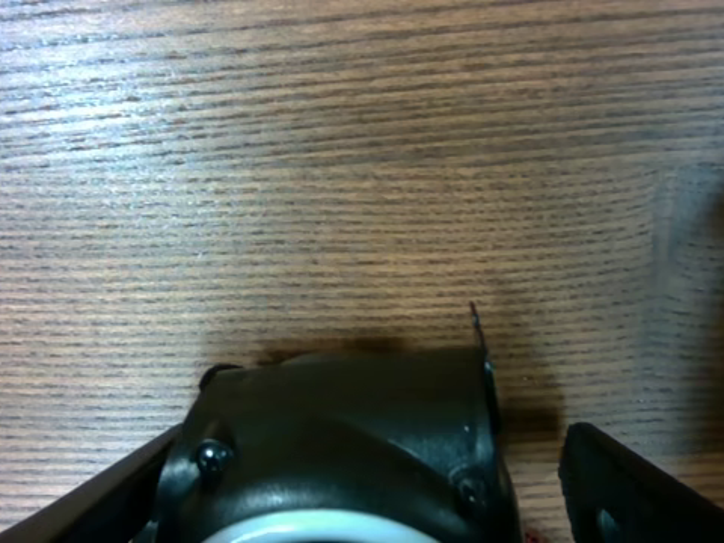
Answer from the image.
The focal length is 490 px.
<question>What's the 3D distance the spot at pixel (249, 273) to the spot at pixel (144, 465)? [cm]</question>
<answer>Approximately 4 centimetres.</answer>
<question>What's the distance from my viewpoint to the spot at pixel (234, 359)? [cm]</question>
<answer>10 centimetres.</answer>
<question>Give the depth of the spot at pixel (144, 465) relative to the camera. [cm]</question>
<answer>About 8 centimetres.</answer>
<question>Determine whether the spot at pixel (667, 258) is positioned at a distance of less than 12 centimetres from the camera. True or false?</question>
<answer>True.</answer>
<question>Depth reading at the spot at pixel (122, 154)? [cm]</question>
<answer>Approximately 9 centimetres.</answer>
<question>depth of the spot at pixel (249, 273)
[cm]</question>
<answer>Roughly 9 centimetres.</answer>
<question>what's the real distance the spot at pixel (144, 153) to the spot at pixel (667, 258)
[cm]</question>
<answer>Estimated: 10 centimetres.</answer>
